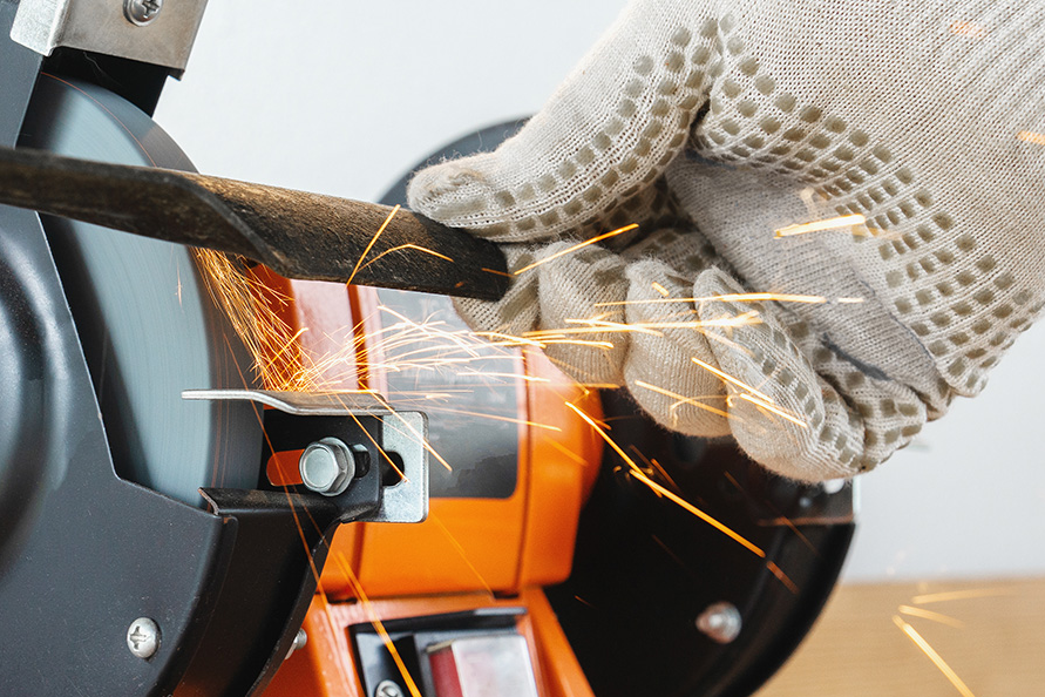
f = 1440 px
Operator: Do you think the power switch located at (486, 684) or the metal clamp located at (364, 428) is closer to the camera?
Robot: The metal clamp is nearer the lens.
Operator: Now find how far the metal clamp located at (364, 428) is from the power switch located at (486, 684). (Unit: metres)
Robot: Around 0.087 metres.
